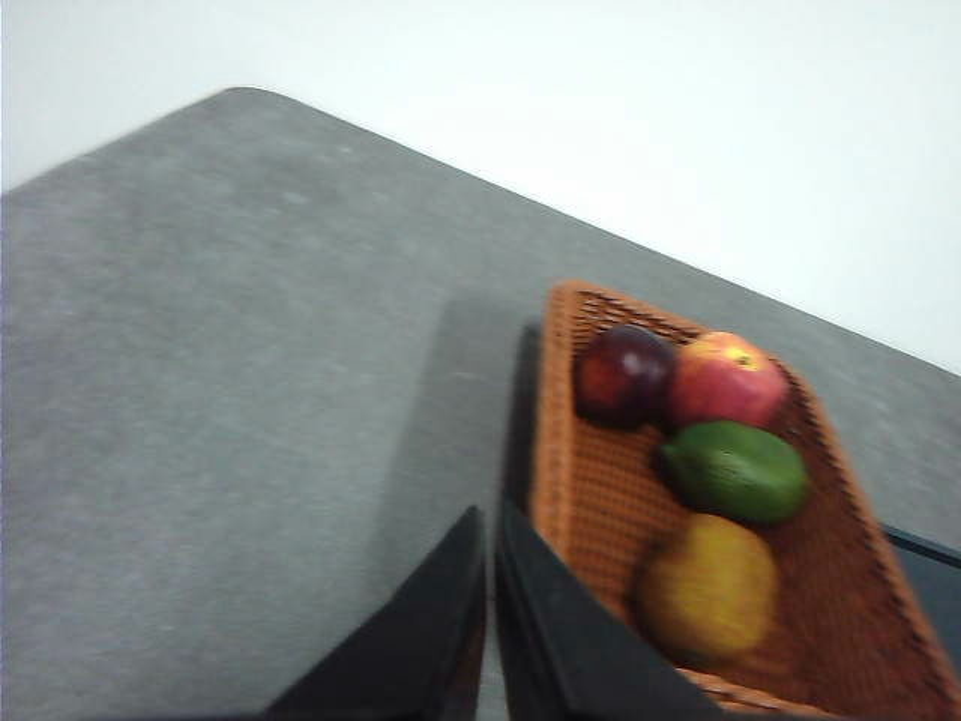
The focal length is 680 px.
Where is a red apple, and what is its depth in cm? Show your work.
Position in the image: (727, 382)
Edge pixels: (672, 378), (787, 380)
Span in pixels = sqrt((787 - 672)**2 + (380 - 378)**2) = 115 px
True span ~ 7.1 cm
Depth = focal length * true span / span in pixels = 680 * 7.1 / 115 = 42.0 cm
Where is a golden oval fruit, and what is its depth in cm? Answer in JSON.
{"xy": [709, 586], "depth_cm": 29.4}
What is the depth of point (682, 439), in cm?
39.0
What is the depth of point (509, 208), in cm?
69.6
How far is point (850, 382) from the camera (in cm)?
67.4
